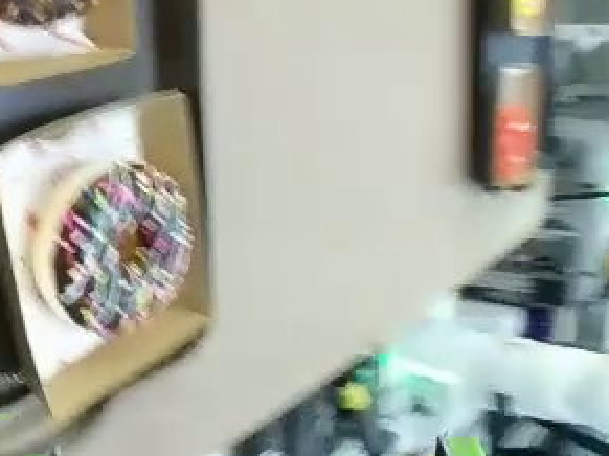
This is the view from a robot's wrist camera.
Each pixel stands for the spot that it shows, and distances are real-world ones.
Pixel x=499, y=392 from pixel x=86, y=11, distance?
Approx. 87.8 centimeters.
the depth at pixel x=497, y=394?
Approx. 106.4 centimeters.
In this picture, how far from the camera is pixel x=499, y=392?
Approx. 106.2 centimeters.
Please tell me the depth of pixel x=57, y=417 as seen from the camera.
Approx. 36.4 centimeters.
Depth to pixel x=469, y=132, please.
Approx. 86.0 centimeters.
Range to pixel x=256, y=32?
Approx. 51.6 centimeters.
